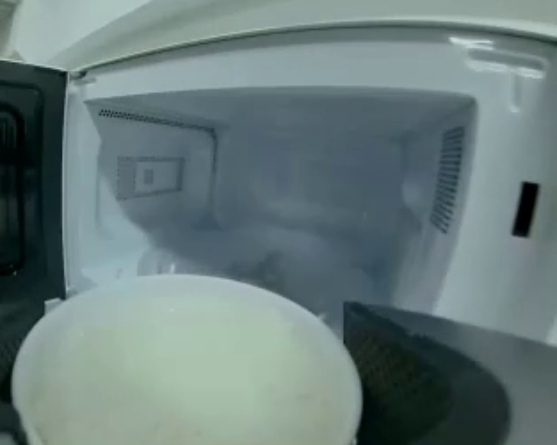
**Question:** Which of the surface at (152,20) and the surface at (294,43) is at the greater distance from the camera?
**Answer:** The surface at (152,20).

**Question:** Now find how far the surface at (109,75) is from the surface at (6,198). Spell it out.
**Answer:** Fourteen centimetres.

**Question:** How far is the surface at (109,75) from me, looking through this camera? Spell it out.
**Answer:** Sixteen centimetres.

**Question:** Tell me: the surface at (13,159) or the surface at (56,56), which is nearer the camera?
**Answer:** The surface at (13,159).

